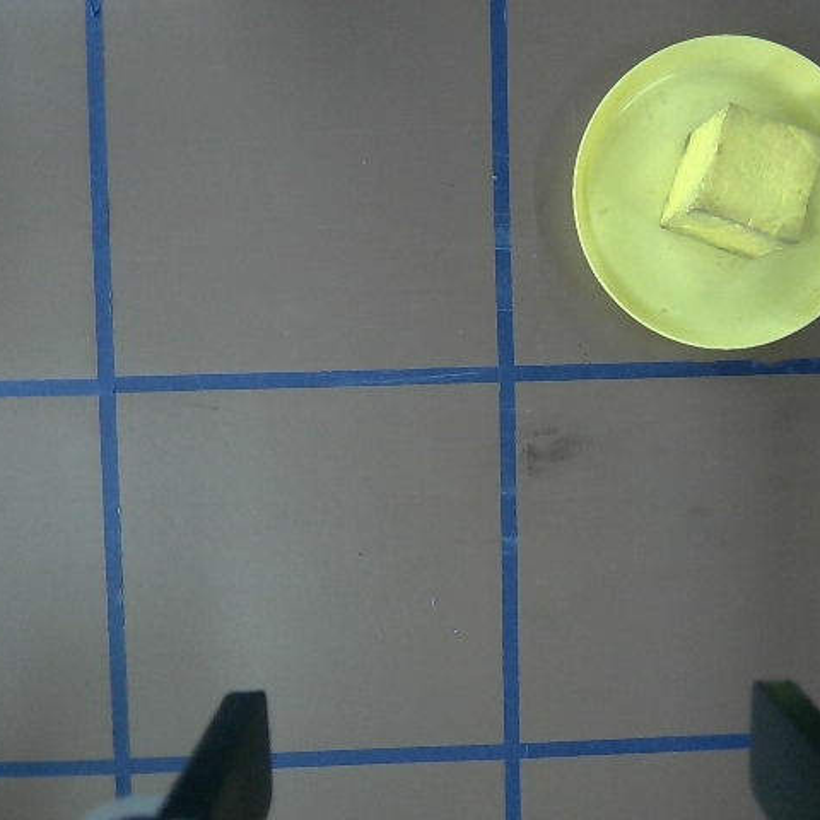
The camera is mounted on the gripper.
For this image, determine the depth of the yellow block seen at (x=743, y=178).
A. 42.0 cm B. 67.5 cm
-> A. 42.0 cm
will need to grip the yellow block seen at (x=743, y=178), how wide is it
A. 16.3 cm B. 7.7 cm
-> B. 7.7 cm
